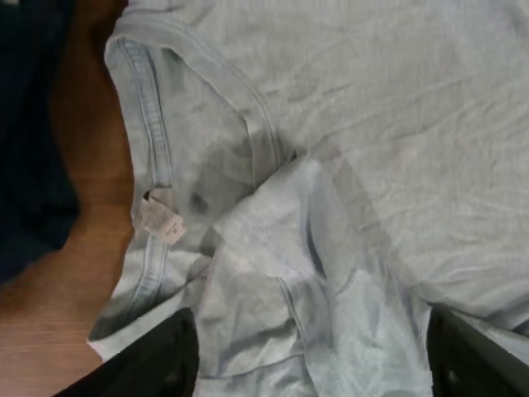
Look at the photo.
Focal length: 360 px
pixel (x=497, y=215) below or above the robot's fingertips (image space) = above
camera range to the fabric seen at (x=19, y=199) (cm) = 18.1
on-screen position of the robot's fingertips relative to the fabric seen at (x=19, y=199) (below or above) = below
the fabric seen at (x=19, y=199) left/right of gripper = left
